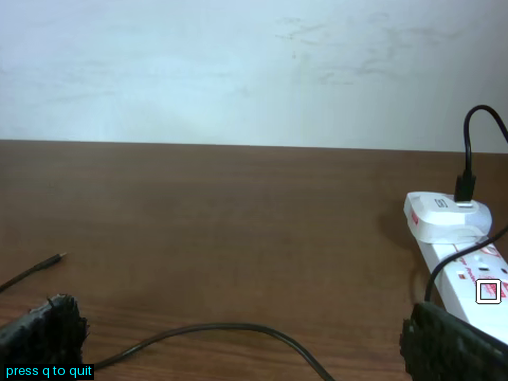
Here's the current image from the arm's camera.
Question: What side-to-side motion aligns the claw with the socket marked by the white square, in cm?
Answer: right 19.9

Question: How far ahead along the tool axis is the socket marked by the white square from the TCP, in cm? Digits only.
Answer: 15.1

